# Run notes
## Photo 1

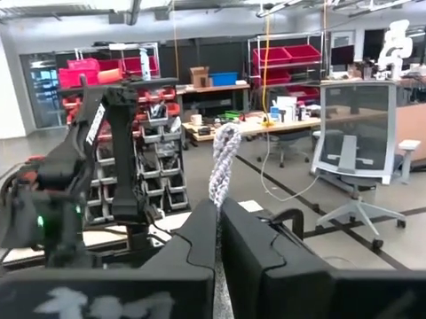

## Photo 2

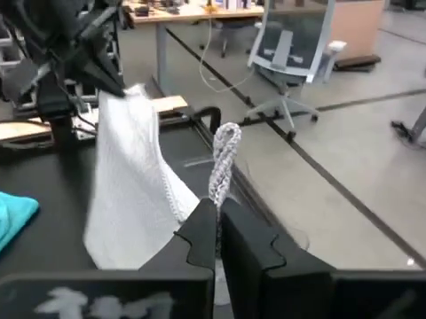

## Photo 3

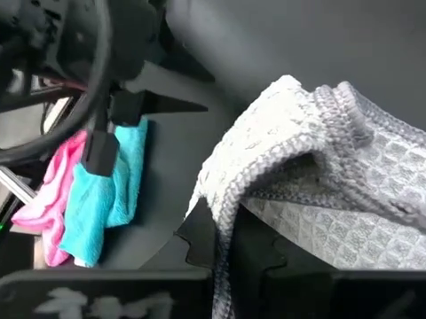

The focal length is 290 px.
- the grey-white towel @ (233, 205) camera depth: 9 cm.
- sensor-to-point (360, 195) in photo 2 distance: 197 cm.
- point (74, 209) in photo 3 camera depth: 37 cm.
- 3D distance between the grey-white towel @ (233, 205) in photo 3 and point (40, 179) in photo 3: 59 cm.
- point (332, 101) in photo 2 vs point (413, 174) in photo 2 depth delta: 78 cm.
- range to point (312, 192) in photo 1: 294 cm.
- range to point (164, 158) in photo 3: 33 cm.
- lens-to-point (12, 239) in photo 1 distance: 32 cm.
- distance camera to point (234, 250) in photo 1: 8 cm.
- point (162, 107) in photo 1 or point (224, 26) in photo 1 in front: Point (162, 107) in photo 1.
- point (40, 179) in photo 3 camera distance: 56 cm.
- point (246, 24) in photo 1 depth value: 524 cm.
